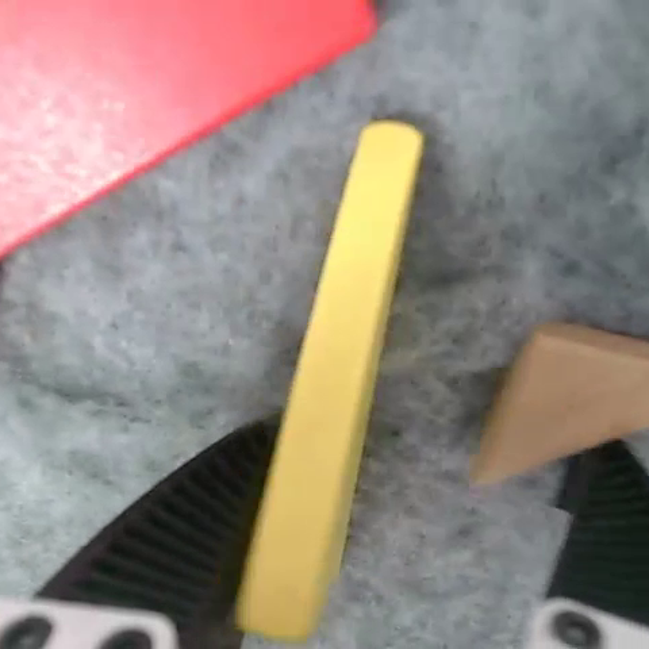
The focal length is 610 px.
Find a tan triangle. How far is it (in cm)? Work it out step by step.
Pixel: (599, 398)
Endpoints: (576, 324), (616, 438)
Span in pixels = √((616 - 576)² + (438 - 324)²) = 121 px
Real span ≈ 2.0 cm
Distance from the camera = focal length · real span / span in pixels = 610 · 2.0 / 121 = 10.1 cm
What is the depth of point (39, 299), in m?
0.105
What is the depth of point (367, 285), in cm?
8.1
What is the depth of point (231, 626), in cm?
8.8
